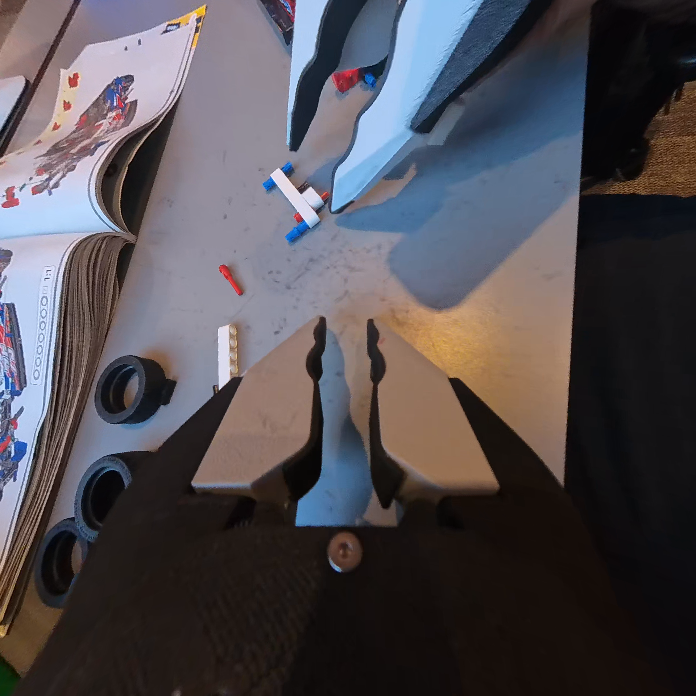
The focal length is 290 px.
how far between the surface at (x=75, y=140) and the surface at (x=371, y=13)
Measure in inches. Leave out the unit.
11.7
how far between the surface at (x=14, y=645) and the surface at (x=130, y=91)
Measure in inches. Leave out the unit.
17.7
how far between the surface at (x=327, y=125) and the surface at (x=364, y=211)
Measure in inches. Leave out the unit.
3.1
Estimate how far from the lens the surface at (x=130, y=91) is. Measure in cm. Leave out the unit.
29.3
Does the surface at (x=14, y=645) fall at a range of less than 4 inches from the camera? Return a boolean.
False
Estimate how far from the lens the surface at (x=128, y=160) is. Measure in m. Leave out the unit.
0.227
